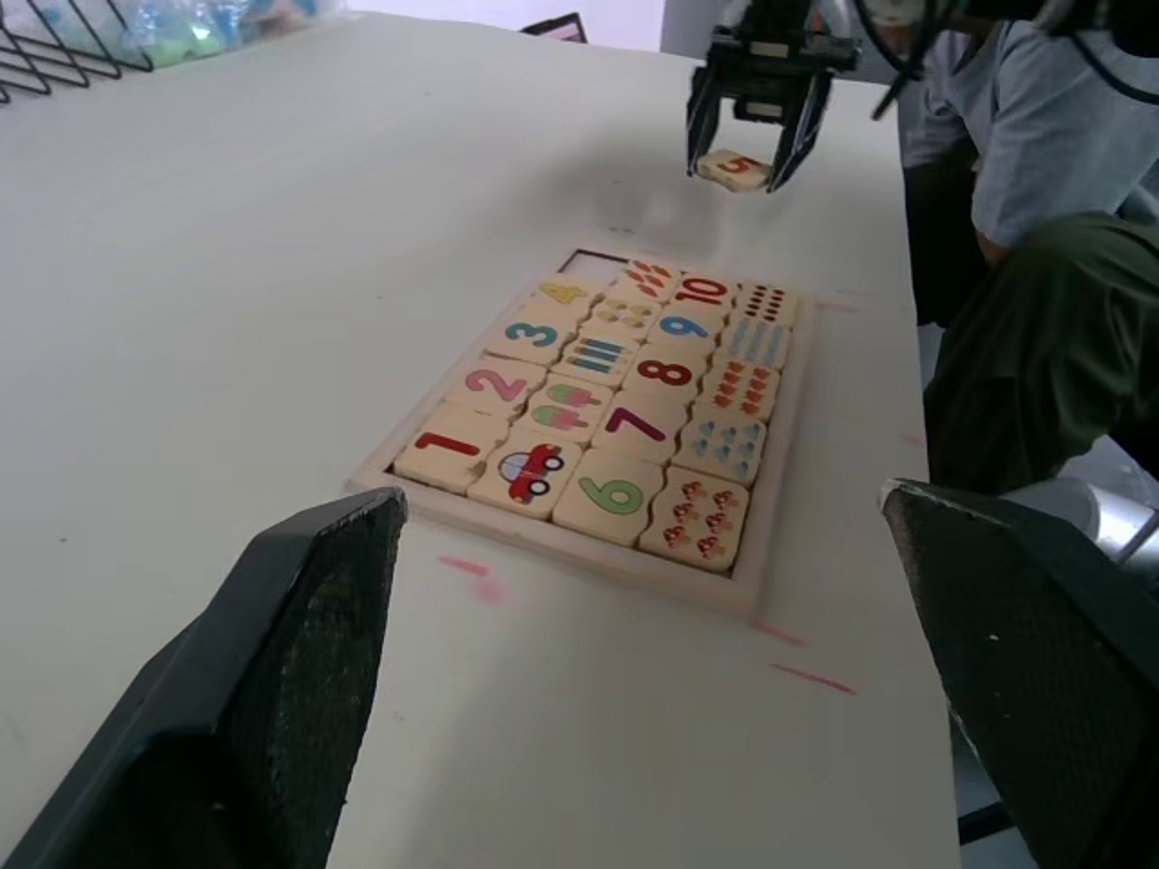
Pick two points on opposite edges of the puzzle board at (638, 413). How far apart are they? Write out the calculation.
True size ≈ 12.7 cm
Edges: (461, 358), (785, 459)
Size in pixels = sqrt((785 - 461)^2 + (459 - 358)^2) = 339 px
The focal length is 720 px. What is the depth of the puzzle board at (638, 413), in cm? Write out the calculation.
Distance from the camera = focal length * true size / size in pixels = 720 * 12.7 / 339 = 27.0 cm
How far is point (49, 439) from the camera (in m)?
0.233
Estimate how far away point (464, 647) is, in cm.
18.7
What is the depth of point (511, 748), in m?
0.166
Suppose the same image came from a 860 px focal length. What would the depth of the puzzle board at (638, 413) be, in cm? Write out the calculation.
Distance from the camera = focal length * true size / size in pixels = 860 * 12.7 / 339 = 32.2 cm
